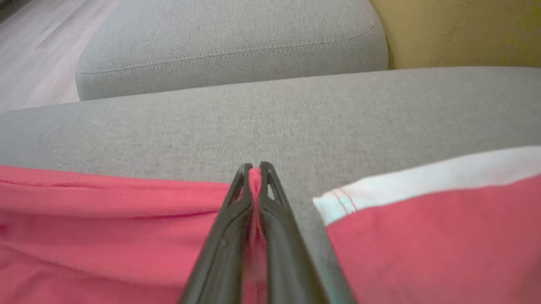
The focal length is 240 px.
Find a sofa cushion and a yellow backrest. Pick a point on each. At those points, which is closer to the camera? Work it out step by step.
Sofa cushion: at (219, 21), depth ≈ 37.6 cm
Yellow backrest: at (470, 10), depth ≈ 26.4 cm
Comparison: 26.4 < 37.6
Closer to the camera: yellow backrest
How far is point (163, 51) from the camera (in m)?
0.372
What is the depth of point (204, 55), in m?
0.361
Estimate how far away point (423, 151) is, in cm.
16.3
